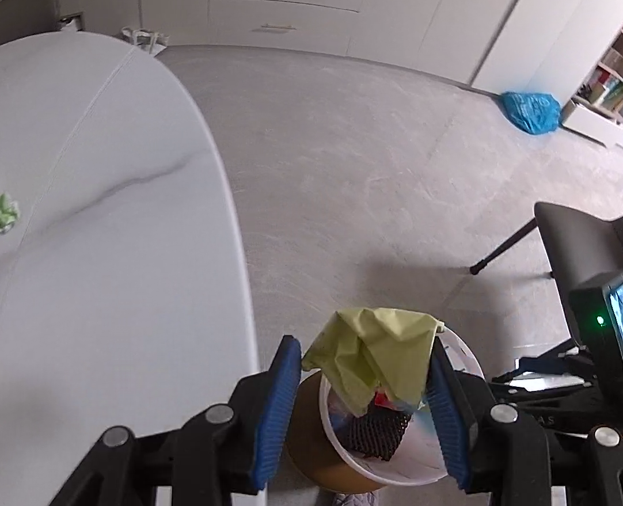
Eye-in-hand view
Looking at this photo, is the white table at [95, 247] or the crumpled yellow-green paper at [372, 350] farther from where the picture was taken?
The white table.
Looking at this photo, is the spot at [152, 484] or the blue plastic bag at [530, 111] farther from where the picture was taken?
The blue plastic bag at [530, 111].
Looking at this photo, is the spot at [330, 438] or the spot at [542, 217] farther from where the picture was taken?
The spot at [542, 217].
Looking at this photo, is the spot at [233, 381] or the spot at [492, 191] farther from where the picture was taken?
The spot at [492, 191].
Looking at this photo, is the spot at [200, 250] or the spot at [409, 188] farther from where the picture was taken?
The spot at [409, 188].
Can you estimate how far the crumpled yellow-green paper at [372, 350] is from the blue plastic bag at [530, 111]?
88.6 in.
